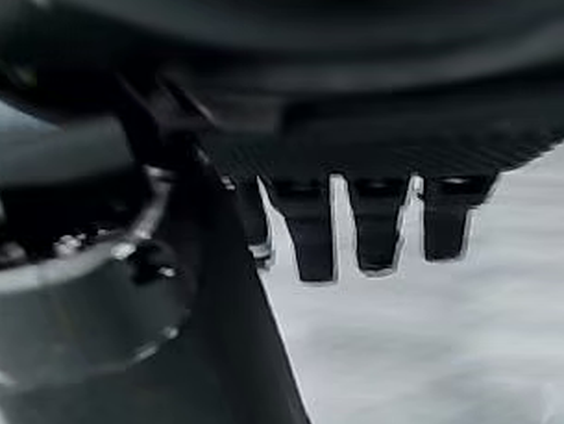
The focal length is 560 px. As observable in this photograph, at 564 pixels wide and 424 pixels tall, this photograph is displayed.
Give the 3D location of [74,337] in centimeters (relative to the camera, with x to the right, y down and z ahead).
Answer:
(-2.2, 1.3, 5.9)

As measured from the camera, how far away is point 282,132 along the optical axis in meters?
0.067

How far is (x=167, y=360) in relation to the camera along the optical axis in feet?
0.204

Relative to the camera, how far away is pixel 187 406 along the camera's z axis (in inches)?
2.52

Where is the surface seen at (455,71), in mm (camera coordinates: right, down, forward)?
(18, -14, 58)

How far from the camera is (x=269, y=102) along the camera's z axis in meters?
0.062

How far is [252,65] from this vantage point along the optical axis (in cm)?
5.8

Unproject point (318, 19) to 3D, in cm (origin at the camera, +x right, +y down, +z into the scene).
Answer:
(0.4, -1.7, 5.5)

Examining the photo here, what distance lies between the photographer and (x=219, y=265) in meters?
0.065

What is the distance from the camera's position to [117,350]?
0.060m

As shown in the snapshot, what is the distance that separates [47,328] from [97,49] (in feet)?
0.091

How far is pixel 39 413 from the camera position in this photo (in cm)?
6.2

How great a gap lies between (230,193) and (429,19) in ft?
0.101

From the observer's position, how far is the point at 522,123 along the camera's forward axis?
0.220 ft

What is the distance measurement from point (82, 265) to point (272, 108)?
0.026m
